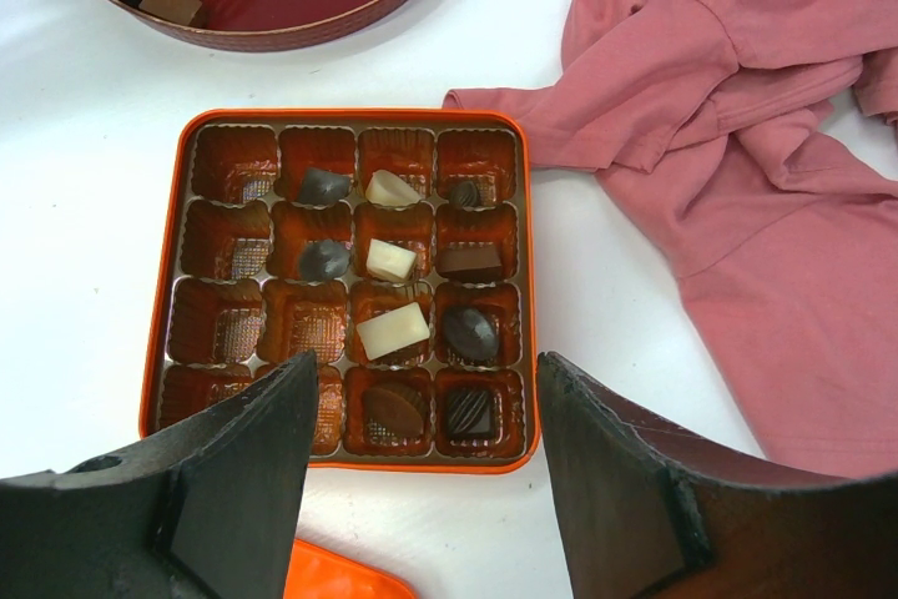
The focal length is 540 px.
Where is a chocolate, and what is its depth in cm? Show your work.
Pixel: (468, 331)
Opposite edges: (443, 334), (497, 334)
Size in the image = 497 - 443 = 54 px
True size ≈ 2.8 cm
Distance = focal length * true size / size in the image = 540 * 2.8 / 54 = 28.0 cm
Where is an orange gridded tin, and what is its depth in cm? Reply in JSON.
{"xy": [241, 315], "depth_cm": 29.6}
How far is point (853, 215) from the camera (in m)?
0.327
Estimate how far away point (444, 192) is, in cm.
31.8
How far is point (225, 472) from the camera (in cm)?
8.2
